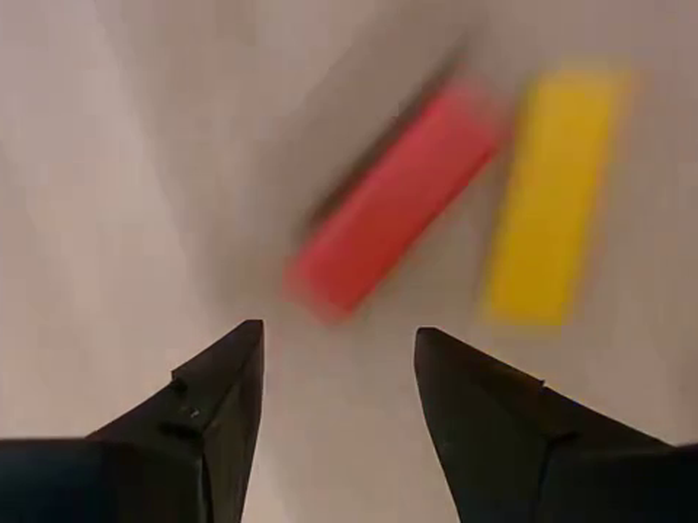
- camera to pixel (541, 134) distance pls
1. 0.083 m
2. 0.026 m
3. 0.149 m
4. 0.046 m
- 3. 0.149 m
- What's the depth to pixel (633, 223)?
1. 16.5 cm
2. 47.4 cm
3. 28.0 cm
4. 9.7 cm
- 1. 16.5 cm
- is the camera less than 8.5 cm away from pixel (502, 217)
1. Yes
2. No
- 2. No
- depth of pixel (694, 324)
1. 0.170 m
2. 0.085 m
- 1. 0.170 m
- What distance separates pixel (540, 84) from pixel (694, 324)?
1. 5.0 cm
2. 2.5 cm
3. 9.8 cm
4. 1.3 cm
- 3. 9.8 cm
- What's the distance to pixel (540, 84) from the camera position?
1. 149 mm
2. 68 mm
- 1. 149 mm
